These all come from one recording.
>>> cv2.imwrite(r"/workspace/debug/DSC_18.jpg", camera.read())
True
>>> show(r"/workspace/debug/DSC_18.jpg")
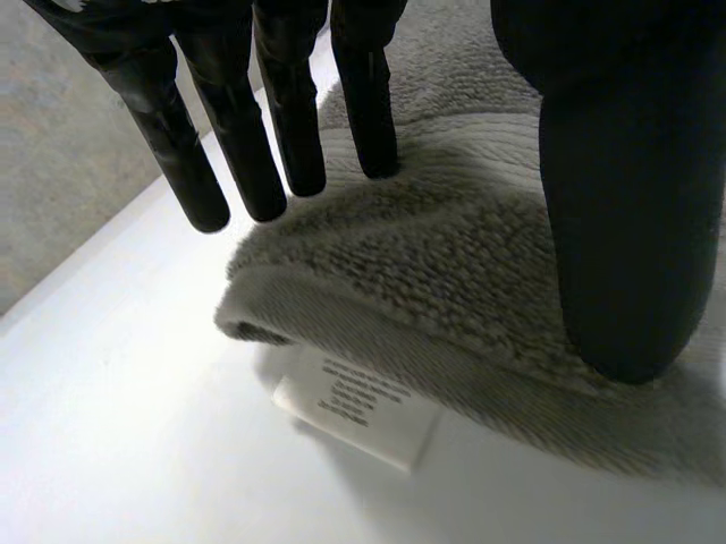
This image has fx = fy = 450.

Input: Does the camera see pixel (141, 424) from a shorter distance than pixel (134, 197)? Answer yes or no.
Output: yes
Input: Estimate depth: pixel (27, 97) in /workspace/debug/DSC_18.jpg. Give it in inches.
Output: about 21.6 inches
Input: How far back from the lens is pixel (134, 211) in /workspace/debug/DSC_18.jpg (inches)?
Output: about 21.8 inches
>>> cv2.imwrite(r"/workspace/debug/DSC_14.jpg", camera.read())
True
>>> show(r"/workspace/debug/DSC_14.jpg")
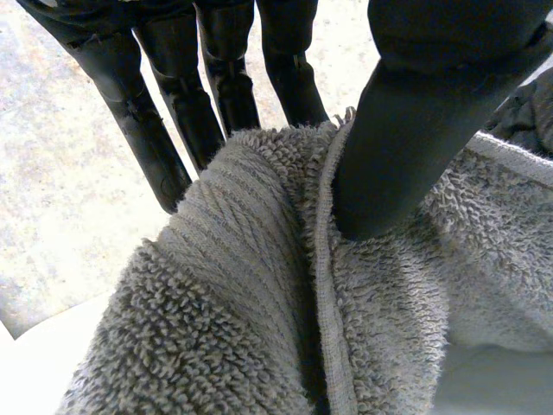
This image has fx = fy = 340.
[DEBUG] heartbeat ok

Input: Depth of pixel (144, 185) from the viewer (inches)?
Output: about 26.1 inches
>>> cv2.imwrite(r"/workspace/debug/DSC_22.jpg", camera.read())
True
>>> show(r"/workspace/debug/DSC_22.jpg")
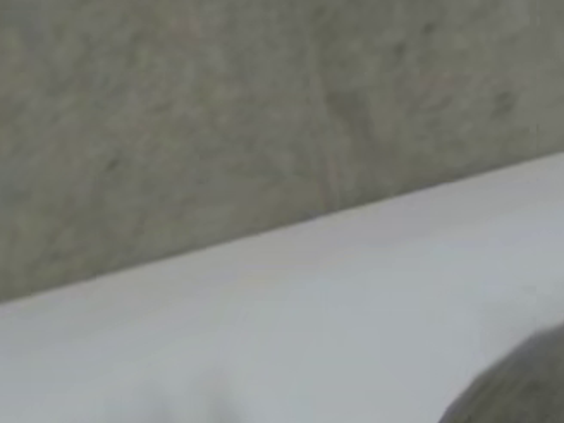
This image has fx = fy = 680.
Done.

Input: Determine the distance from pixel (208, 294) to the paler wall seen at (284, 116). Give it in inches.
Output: about 8.8 inches
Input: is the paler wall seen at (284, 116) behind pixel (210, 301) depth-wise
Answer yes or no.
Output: yes
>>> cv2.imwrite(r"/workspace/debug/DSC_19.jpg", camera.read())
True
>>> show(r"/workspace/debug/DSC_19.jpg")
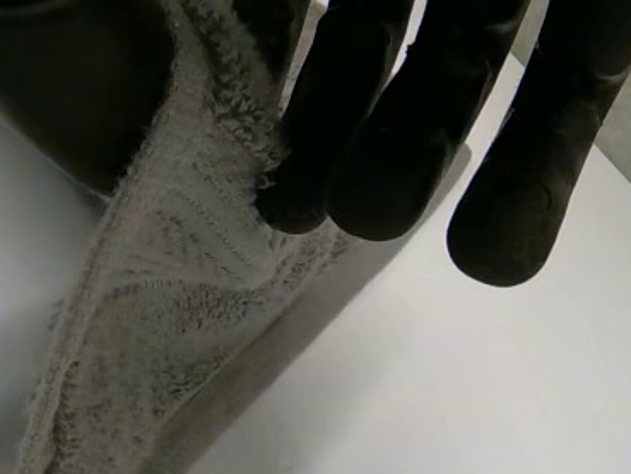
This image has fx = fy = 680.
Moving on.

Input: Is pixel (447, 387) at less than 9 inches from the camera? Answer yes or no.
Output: no
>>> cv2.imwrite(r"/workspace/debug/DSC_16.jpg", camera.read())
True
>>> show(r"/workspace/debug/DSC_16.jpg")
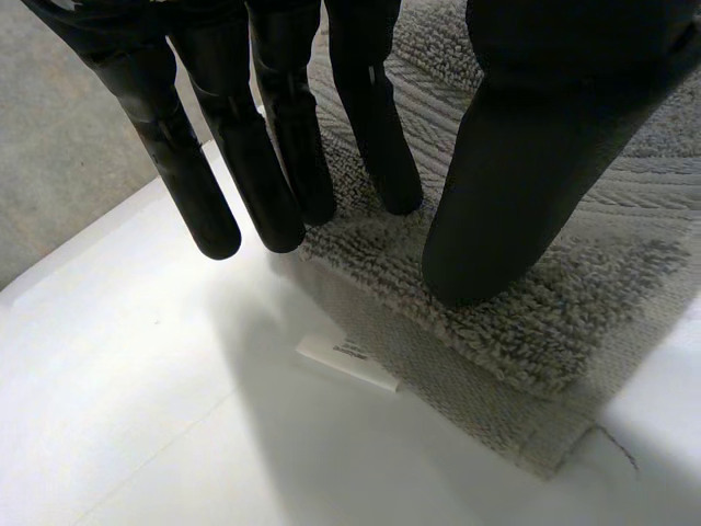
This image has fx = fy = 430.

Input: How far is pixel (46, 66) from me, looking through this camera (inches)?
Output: about 20.4 inches
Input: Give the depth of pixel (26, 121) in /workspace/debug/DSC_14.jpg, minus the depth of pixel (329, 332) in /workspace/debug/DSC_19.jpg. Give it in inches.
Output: 11.3 inches
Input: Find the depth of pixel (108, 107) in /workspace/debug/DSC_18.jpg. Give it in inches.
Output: about 23.3 inches
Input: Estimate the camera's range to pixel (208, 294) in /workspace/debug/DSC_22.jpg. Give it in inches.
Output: about 20.7 inches
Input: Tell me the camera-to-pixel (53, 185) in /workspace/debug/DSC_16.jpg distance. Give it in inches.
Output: about 22.1 inches
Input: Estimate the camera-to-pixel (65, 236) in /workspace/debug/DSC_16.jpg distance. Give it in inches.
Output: about 23.0 inches
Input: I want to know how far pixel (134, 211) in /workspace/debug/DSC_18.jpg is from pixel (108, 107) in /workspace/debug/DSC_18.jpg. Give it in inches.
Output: about 6.3 inches
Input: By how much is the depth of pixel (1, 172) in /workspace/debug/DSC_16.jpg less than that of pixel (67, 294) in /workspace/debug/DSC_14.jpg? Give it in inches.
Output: 4.8 inches
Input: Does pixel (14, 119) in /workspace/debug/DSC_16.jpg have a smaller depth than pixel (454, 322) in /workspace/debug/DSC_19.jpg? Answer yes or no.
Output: no
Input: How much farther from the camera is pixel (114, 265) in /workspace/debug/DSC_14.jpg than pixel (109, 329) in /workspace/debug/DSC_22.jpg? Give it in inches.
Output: 6.8 inches
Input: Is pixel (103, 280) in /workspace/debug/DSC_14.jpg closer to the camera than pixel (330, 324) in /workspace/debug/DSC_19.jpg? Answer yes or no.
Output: no
